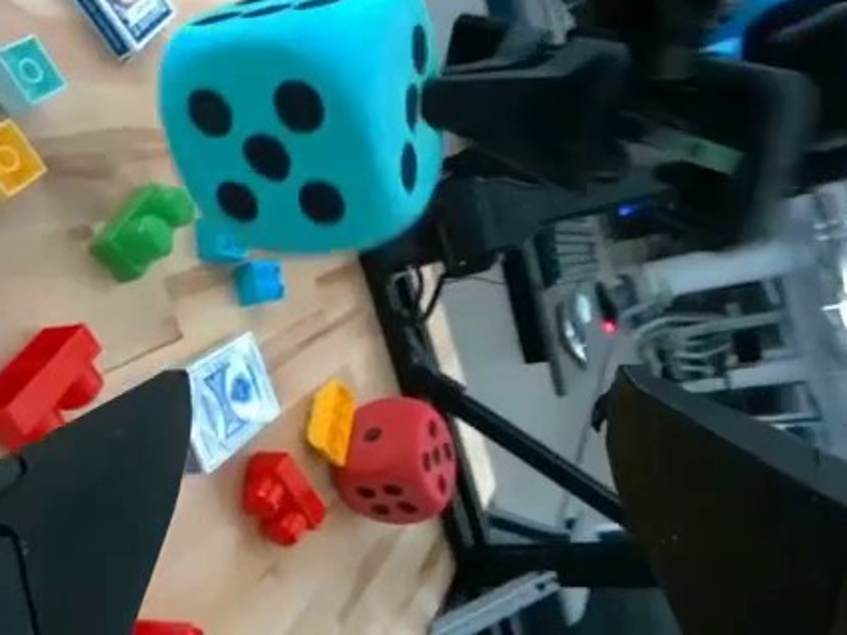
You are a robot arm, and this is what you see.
**To hide the small teal block at 21,75, which half of the photo should you cover, the right or left?
(a) left
(b) right**
a

**If a sensor reports each object's distance from the lens in meters, which reading would be lower, the red die at 395,481 or the small teal block at 21,75?
(a) the small teal block
(b) the red die**
a

**If the camera photo were rotated 360 degrees, which side of the green block at 133,243 would the red die at 395,481 appear on: right or left?
(a) left
(b) right**
b

**If a level laser beam moves upward across the image from its bottom, which of the red die at 395,481 or the green block at 133,243 does it cross first?
(a) the red die
(b) the green block**
a

**If the camera moved only as far as the red die at 395,481 is away, would it still fall short of the small teal block at 21,75?
(a) yes
(b) no**
b

**Between the small teal block at 21,75 and the red die at 395,481, which has the smaller pixel column number, counting from the image's left edge: the small teal block at 21,75 or the red die at 395,481?
(a) the red die
(b) the small teal block**
b

